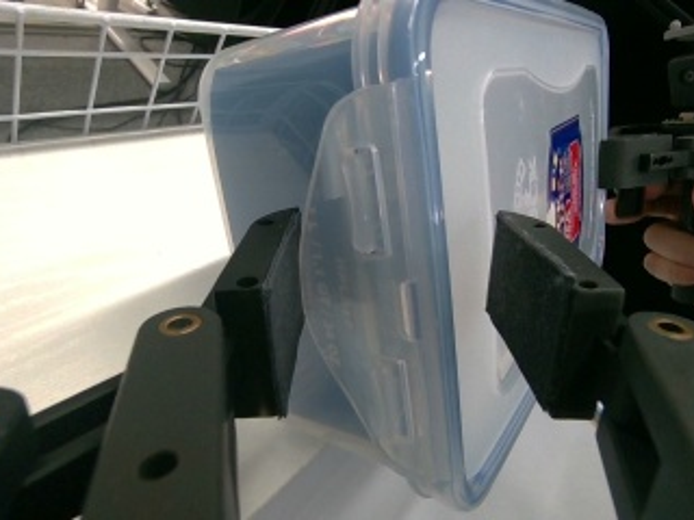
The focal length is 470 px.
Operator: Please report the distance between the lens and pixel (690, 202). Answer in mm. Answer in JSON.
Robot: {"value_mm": 260}
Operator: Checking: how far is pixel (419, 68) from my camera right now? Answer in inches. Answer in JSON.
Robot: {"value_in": 3.9}
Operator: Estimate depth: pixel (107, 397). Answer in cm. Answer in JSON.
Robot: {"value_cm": 7.2}
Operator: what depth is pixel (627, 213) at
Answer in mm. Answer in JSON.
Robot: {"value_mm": 272}
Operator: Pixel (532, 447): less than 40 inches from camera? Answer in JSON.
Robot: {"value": true}
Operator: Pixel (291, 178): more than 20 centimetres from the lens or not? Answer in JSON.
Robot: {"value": false}
